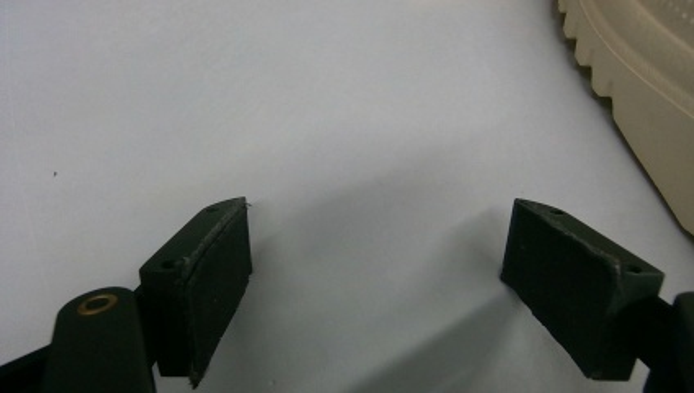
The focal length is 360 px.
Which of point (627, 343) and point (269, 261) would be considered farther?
point (269, 261)

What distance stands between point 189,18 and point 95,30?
1.57 inches

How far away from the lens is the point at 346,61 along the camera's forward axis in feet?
0.478

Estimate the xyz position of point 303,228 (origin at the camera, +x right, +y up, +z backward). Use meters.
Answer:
(-0.013, -0.011, -0.114)

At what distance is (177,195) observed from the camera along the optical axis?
4.64 inches

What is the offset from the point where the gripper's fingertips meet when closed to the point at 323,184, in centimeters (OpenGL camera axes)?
(-1.8, 1.1, -0.8)

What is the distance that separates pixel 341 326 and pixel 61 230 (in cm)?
9.4

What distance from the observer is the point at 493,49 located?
0.150m

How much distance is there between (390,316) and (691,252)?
9.8cm

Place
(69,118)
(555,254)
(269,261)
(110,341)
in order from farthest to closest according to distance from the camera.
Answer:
(69,118), (269,261), (555,254), (110,341)

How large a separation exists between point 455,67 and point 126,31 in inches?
5.58

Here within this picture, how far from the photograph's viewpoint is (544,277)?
0.261ft

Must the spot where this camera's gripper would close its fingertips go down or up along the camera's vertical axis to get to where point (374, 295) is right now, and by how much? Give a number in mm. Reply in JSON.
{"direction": "down", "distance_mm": 23}

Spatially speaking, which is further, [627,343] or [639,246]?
[639,246]

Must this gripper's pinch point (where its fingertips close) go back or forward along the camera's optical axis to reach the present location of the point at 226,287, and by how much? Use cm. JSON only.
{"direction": "back", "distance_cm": 3.5}

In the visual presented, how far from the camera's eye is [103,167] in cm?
12.2

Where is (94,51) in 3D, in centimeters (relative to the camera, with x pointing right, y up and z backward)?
(-10.5, 6.0, -14.7)

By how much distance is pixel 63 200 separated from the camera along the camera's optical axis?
117mm

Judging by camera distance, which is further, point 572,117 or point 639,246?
point 572,117

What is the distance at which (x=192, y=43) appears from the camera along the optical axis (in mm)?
150

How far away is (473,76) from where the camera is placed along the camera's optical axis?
143mm

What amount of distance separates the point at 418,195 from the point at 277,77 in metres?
0.073

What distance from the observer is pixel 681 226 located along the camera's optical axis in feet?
0.378

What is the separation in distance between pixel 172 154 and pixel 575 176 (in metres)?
0.142

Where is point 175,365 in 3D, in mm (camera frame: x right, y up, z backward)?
(-31, -31, -64)

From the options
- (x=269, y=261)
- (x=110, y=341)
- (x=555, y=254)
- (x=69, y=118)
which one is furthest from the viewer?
(x=69, y=118)

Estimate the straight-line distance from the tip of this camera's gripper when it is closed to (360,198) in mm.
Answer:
10
